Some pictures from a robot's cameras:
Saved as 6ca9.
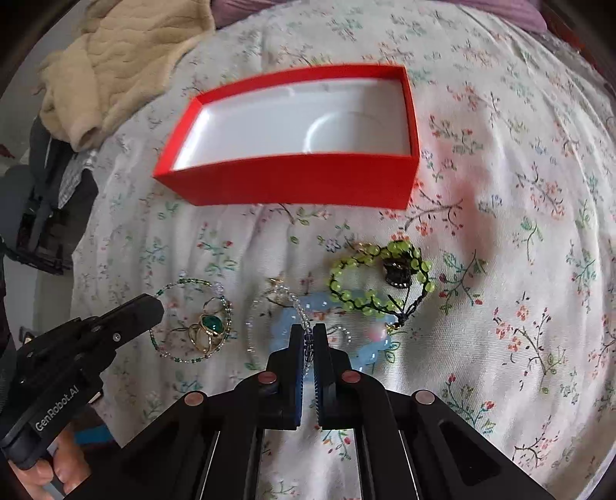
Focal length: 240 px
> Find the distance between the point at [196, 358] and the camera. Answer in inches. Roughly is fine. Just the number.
6
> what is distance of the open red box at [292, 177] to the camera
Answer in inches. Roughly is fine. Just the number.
5
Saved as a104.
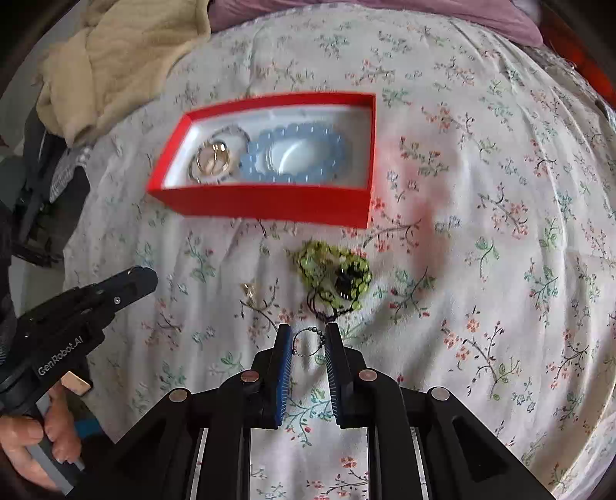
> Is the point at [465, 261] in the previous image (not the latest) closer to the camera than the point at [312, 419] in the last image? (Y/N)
Y
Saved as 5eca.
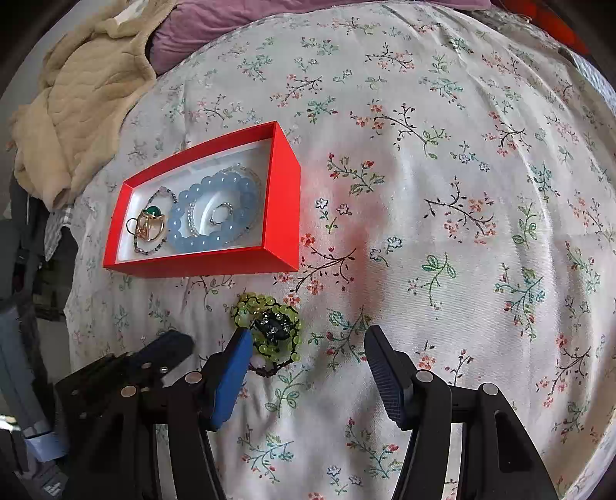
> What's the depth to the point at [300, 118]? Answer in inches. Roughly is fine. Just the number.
8
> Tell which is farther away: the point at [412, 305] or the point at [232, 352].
point at [412, 305]
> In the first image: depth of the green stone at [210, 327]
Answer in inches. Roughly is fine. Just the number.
6
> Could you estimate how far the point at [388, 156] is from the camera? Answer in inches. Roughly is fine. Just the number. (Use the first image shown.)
4
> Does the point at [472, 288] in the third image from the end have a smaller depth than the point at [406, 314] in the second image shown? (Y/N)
Y
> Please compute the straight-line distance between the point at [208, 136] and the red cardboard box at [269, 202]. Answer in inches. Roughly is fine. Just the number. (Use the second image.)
4
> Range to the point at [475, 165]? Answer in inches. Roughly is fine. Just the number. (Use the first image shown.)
5
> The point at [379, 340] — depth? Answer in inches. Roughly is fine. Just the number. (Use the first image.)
5
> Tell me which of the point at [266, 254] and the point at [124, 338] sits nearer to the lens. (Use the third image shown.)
point at [266, 254]
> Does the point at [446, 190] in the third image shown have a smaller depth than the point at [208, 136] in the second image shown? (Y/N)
Y
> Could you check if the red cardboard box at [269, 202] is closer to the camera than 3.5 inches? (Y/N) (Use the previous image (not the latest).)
N
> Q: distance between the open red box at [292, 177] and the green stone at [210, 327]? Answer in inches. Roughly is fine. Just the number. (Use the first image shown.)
5
